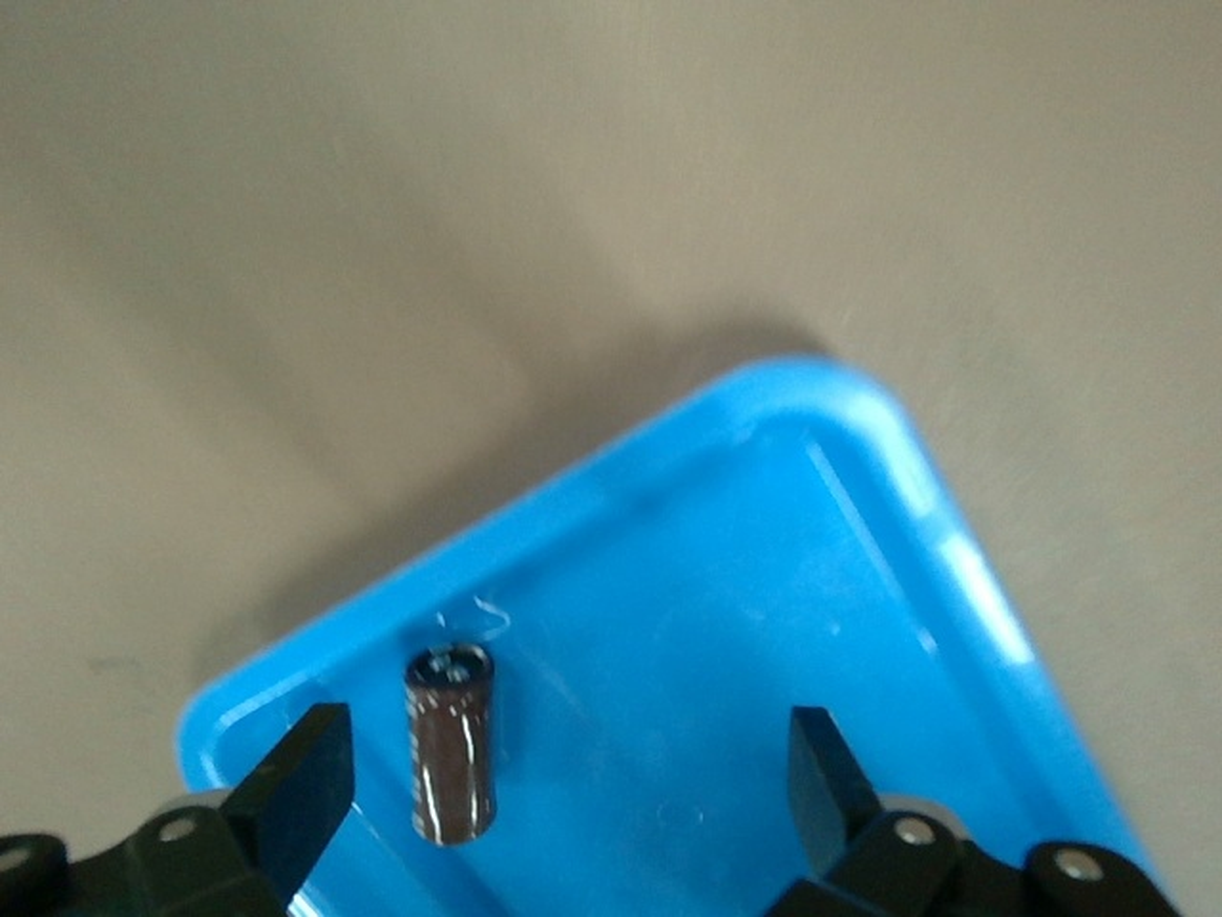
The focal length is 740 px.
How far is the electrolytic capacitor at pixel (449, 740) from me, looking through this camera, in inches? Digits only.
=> 9.4
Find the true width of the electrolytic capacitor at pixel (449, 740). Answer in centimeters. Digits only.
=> 2.6
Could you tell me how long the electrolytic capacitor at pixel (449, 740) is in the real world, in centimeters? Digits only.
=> 7.0
